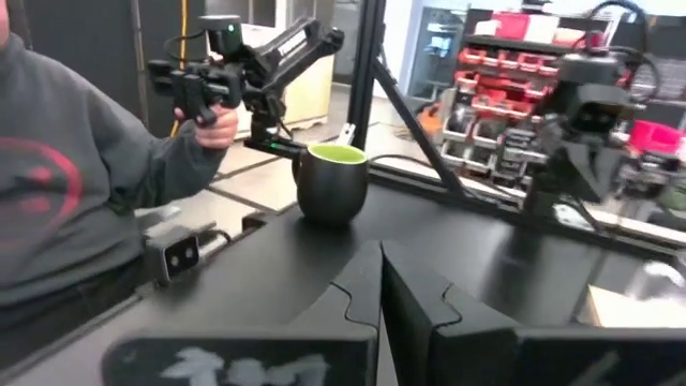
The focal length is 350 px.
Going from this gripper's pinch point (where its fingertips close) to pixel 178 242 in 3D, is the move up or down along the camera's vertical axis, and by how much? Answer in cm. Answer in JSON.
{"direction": "down", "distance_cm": 2.9}

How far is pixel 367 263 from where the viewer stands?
0.085 meters

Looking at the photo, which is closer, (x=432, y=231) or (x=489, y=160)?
(x=432, y=231)

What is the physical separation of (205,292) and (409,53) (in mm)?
4935

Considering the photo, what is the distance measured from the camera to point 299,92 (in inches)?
141.12

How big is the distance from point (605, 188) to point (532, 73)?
1.661 meters

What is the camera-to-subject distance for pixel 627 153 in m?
0.369

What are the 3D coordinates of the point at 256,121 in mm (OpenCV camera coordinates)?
(-196, -161, 775)

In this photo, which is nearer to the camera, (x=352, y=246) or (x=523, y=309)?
(x=523, y=309)

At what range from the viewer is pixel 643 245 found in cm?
52.2

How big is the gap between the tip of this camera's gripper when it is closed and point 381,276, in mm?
29

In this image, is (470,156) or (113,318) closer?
(113,318)

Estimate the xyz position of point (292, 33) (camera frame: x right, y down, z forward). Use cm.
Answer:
(-11.4, -34.6, 75.1)

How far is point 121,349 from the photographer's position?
35 millimetres

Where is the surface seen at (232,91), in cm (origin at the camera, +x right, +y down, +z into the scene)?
(-18.5, -16.8, 57.2)

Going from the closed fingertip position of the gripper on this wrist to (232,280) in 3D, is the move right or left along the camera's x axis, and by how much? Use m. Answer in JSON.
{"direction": "left", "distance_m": 0.131}

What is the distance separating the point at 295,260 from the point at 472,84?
1.842 meters

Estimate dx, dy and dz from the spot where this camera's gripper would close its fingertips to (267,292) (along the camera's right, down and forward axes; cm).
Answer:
(-9.1, 8.2, 25.1)

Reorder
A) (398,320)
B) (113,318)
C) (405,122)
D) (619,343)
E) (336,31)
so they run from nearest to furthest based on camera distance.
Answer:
(619,343), (398,320), (113,318), (405,122), (336,31)

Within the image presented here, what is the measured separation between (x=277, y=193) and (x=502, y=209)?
204.1cm

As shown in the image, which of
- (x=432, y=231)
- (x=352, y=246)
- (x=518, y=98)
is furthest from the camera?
(x=518, y=98)

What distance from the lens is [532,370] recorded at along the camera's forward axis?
3.6cm

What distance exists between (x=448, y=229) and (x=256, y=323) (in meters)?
0.320

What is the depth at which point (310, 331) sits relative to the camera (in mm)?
37

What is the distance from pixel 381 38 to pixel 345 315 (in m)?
0.625

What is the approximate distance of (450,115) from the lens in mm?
2029

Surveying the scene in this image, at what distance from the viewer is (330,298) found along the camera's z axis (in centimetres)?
6.8
